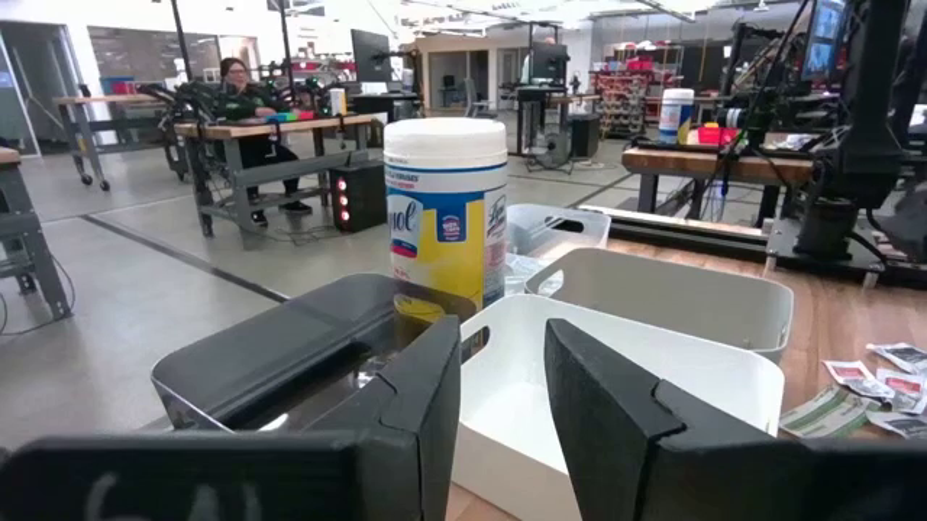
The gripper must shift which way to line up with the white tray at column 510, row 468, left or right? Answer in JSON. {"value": "right"}
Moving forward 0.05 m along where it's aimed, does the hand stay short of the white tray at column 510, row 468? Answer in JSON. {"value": true}
